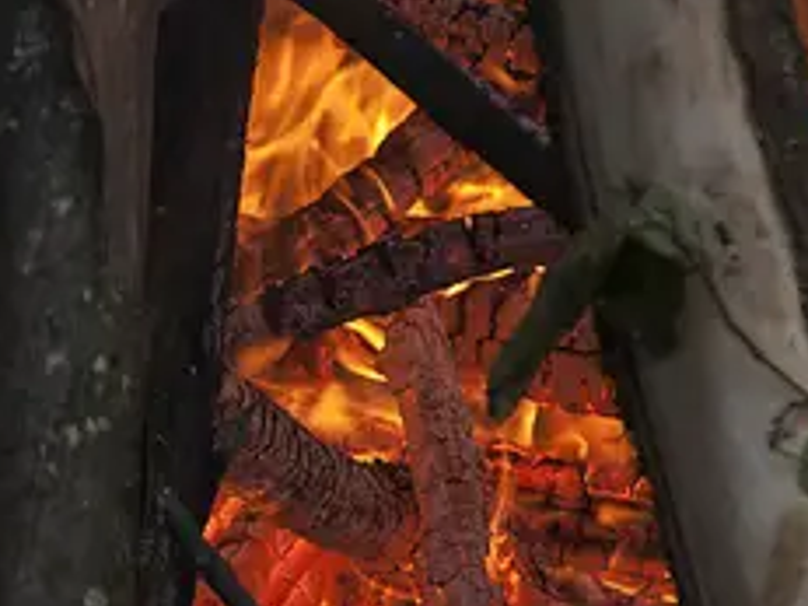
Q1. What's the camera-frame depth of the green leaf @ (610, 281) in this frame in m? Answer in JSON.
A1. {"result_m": 1.7}

